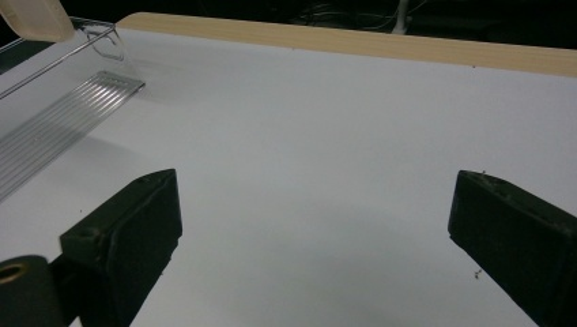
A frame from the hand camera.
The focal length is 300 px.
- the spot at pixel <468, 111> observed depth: 26.0 centimeters
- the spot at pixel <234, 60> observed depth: 37.2 centimeters
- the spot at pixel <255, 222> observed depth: 21.9 centimeters
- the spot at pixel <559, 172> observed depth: 21.0 centimeters
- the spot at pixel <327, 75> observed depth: 32.4 centimeters
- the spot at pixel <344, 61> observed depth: 33.5 centimeters
